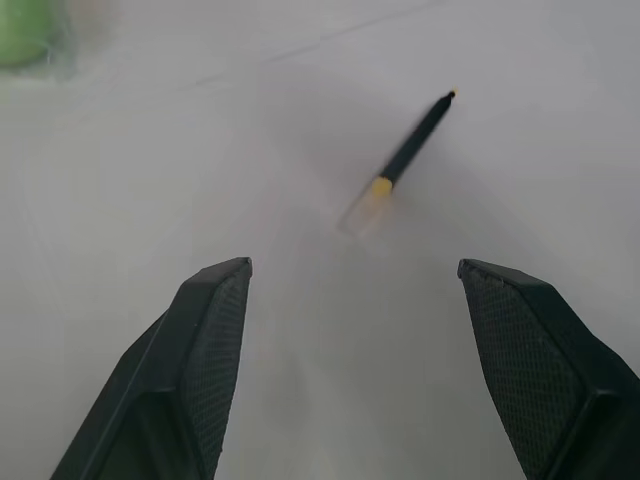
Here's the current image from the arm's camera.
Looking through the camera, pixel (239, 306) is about 4 inches away.
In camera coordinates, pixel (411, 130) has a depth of 10 inches.
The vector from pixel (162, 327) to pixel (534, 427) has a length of 3 inches.
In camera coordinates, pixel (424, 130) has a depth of 9 inches.
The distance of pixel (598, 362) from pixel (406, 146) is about 7 inches.
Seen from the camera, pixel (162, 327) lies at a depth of 3 inches.
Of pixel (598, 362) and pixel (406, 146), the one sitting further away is pixel (406, 146).
